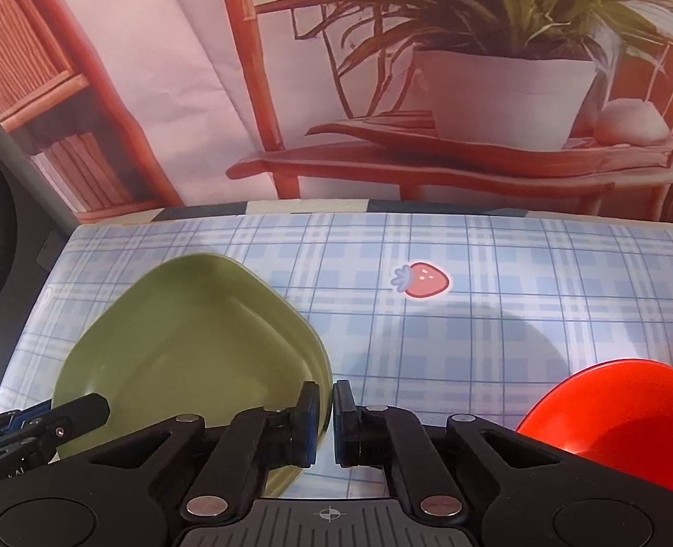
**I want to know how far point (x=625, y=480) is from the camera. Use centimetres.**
About 5.2 centimetres from the camera.

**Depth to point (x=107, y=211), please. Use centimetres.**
Looks like 41.8 centimetres.

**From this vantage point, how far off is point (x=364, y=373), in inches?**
7.6 inches or so.

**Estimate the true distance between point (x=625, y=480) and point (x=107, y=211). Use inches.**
It's about 19.8 inches.

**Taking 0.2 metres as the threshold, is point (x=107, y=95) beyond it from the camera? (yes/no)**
yes

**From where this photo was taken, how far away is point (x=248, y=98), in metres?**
The depth is 0.305 metres.

